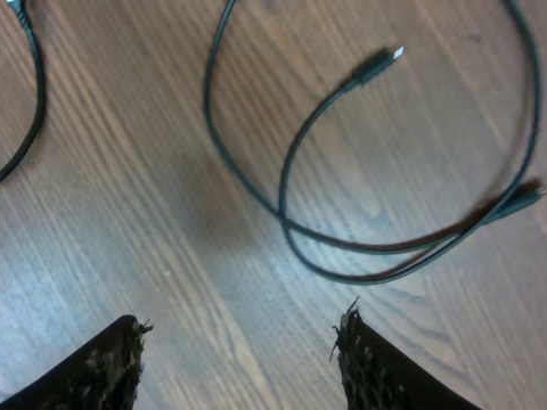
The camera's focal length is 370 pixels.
I want to know how far the spot at pixel x=378, y=343 is from the camera. That's 7.9 cm.
What distance is the spot at pixel x=402, y=253 from the camera at? The camera is 25.8 cm from the spot at pixel x=402, y=253.
Can you tell how far the spot at pixel x=222, y=392 is from the camera? Close to 25.6 cm.
Find the depth of the spot at pixel x=343, y=40. Estimated at 24.2 cm.
How far apart, point to point, are the spot at pixel x=462, y=79 and the spot at pixel x=222, y=392? It comes to 26.6 cm.
